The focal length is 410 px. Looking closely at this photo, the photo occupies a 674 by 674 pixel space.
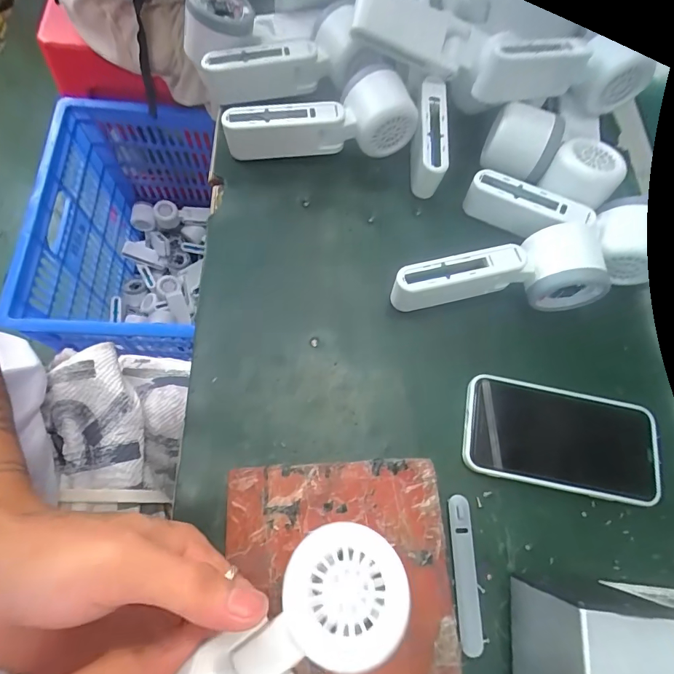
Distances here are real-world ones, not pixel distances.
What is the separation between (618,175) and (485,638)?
36.3cm

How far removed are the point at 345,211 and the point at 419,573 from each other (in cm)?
27.7

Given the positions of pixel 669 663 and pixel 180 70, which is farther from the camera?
pixel 180 70

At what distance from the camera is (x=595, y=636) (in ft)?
0.660

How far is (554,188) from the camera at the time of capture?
0.349 meters

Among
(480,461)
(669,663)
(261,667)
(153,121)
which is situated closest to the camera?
(261,667)

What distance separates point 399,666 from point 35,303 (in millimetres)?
774

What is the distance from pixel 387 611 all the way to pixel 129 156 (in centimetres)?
101.1

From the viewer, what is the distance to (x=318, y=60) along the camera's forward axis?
0.372 meters

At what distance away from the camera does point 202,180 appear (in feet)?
3.003

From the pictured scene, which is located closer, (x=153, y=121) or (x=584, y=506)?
(x=584, y=506)

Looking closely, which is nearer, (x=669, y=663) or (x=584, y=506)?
(x=669, y=663)

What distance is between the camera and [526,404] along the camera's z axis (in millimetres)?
312

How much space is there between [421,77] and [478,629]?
43.8 centimetres

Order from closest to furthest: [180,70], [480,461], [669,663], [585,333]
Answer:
[669,663], [480,461], [585,333], [180,70]

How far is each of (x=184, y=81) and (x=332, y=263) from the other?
1.932 ft

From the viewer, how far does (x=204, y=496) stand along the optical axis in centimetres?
27.9

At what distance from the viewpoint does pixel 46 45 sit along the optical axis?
2.496 feet

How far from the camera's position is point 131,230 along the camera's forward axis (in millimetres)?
1050

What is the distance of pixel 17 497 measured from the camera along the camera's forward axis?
198mm

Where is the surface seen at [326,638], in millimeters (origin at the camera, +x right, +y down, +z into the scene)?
(-5, 129, 173)

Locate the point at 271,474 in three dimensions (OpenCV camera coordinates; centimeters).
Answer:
(-4.0, 8.4, 24.9)

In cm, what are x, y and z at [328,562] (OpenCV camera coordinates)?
(-0.4, 10.4, 18.7)
